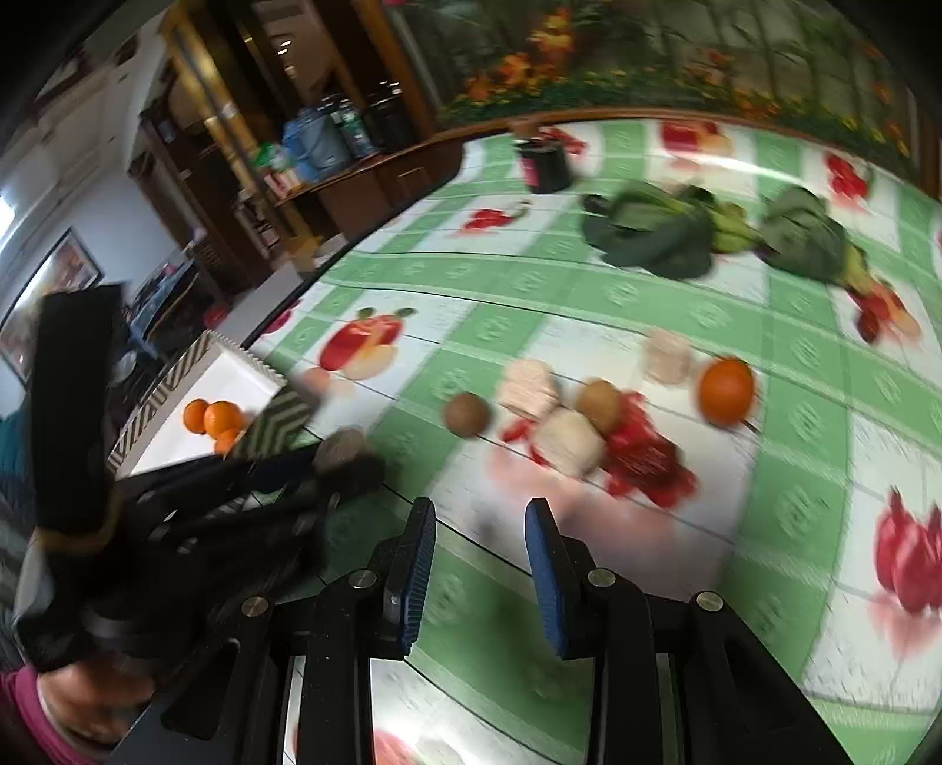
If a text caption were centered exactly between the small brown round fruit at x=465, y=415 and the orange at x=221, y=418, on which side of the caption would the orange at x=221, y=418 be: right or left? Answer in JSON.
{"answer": "left"}
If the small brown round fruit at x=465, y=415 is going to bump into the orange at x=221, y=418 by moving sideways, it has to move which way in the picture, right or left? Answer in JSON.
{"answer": "left"}
